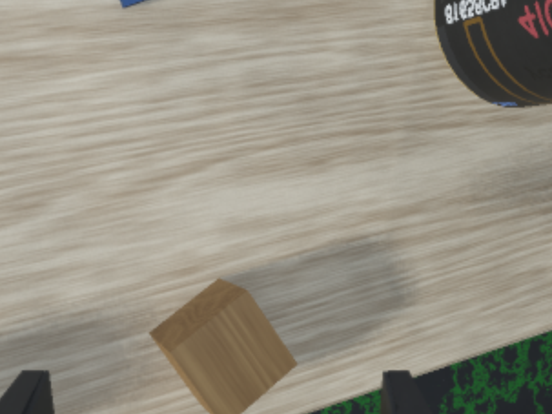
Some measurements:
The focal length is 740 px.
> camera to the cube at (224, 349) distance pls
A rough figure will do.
about 23 centimetres
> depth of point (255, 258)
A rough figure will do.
about 26 centimetres
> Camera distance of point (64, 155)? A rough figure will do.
about 24 centimetres
